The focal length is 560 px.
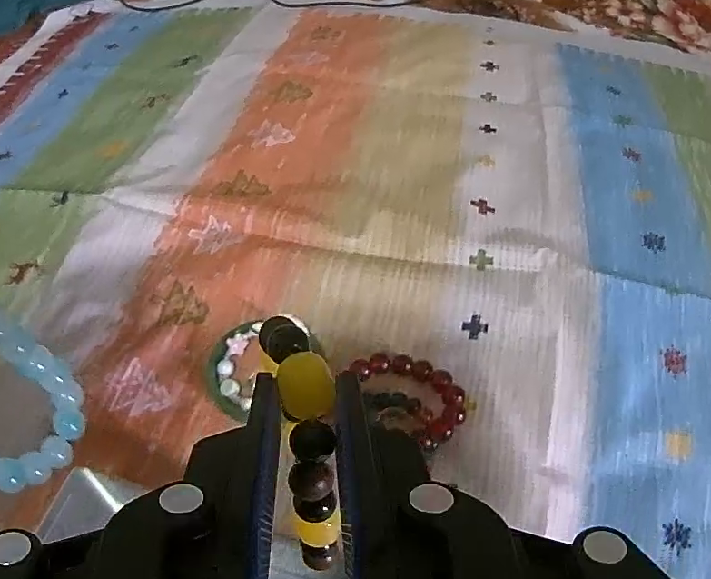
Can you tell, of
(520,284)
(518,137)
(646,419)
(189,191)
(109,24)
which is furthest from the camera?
(109,24)

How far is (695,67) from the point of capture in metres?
0.593

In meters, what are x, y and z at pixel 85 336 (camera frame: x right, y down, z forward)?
(-0.176, 0.033, 0.336)

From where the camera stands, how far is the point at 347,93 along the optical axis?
522mm

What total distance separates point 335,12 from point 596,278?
481 mm

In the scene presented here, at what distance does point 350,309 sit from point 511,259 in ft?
0.388

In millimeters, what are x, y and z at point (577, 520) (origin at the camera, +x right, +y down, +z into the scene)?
(120, 124, 265)

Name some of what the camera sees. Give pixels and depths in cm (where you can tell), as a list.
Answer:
- striped cloth (636, 249): 39.0 cm
- yellow-and-black bead bracelet (309, 440)

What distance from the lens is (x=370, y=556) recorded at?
0.240 feet

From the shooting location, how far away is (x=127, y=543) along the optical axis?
0.220ft

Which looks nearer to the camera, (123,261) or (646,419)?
(646,419)

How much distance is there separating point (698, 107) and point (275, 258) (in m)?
0.508

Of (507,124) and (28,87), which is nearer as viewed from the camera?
(507,124)

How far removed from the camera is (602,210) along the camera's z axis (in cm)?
41.7

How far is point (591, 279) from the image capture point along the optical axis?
1.179 feet

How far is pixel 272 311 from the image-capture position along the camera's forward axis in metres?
0.360

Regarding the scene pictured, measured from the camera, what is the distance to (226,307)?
360 millimetres

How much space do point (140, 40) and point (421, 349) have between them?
547mm
